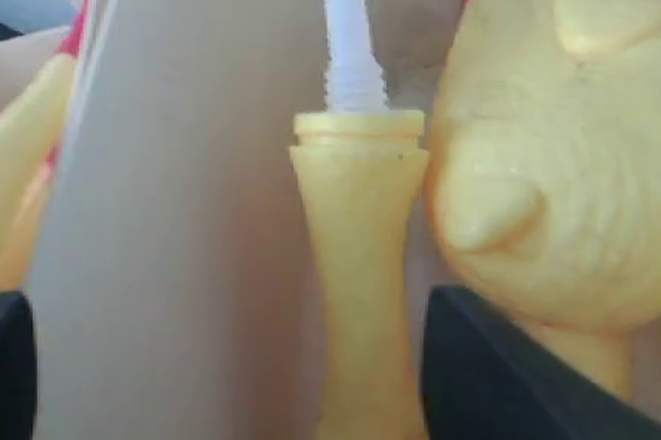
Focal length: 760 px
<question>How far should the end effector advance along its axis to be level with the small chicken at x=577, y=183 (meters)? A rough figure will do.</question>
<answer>0.08 meters</answer>
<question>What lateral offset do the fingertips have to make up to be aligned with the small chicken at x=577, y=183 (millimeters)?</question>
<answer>Right by 90 millimeters</answer>
